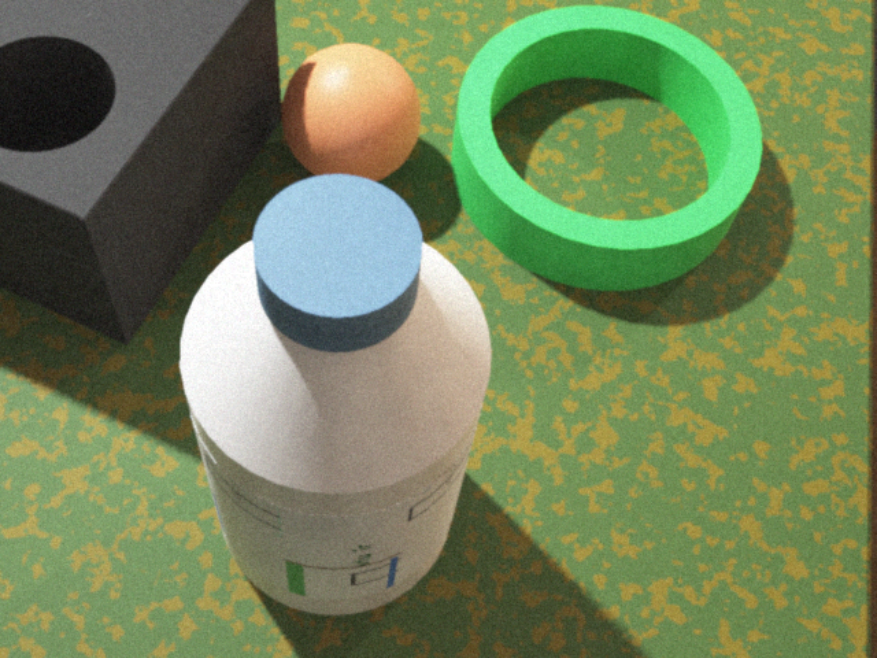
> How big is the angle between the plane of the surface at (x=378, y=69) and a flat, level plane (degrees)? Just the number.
23
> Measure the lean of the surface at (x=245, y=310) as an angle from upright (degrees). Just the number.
37
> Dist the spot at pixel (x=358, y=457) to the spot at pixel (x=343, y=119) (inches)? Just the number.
6
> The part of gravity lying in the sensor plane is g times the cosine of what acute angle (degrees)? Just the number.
61
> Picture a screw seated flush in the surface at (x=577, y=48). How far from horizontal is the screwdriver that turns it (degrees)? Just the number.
0
